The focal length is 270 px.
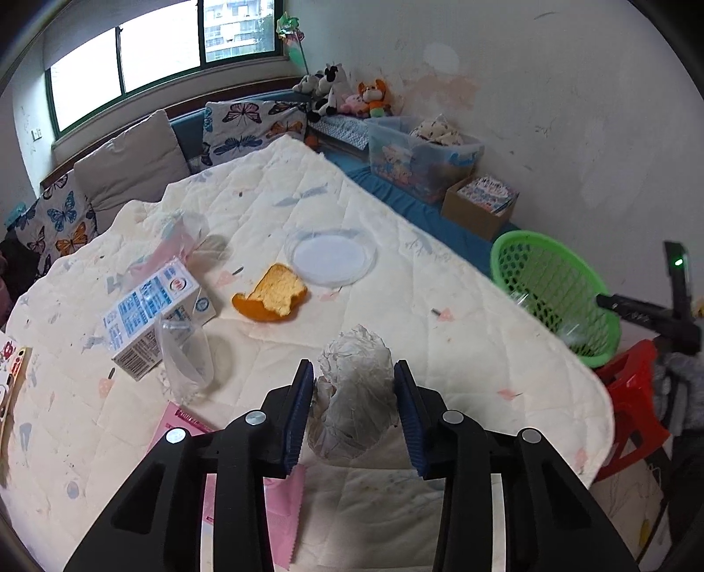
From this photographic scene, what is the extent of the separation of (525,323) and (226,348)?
285 millimetres

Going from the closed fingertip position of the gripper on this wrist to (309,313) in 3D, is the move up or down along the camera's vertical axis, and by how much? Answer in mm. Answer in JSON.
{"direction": "up", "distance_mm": 22}

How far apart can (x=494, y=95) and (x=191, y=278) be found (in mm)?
1122

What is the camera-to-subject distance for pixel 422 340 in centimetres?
22.3

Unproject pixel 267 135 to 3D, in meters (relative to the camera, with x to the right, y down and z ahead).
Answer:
(-0.438, -0.864, 1.194)

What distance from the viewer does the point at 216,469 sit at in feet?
0.21

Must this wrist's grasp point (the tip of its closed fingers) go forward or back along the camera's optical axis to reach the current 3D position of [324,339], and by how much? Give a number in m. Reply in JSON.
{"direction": "forward", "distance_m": 0.092}

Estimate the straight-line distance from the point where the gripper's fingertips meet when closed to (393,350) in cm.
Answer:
9.4

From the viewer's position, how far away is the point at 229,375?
19.6 centimetres

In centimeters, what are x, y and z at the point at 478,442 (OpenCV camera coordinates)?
(3.6, 4.1, 6.3)

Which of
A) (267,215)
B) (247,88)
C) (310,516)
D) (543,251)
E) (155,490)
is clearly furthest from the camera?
(247,88)

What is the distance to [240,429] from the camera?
71 mm

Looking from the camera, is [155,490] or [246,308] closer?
[155,490]

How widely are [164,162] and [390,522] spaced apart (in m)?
1.53

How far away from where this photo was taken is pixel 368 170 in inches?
44.64

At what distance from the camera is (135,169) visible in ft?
2.96

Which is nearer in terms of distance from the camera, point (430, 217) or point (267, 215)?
point (267, 215)

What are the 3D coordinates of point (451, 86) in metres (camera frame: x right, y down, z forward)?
(0.418, -0.890, 0.810)

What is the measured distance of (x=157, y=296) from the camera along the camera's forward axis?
194 mm

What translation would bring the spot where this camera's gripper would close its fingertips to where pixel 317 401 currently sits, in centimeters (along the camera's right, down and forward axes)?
(-1.4, 1.1, -1.6)

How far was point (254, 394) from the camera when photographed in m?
0.19

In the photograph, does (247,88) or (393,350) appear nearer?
(393,350)

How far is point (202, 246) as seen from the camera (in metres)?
0.30

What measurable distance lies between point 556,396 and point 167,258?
389 millimetres

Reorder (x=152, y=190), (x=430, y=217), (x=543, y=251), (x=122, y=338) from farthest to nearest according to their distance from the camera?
(x=152, y=190) > (x=430, y=217) > (x=543, y=251) > (x=122, y=338)

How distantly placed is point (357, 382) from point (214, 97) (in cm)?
194.8

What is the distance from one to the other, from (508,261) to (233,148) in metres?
1.34
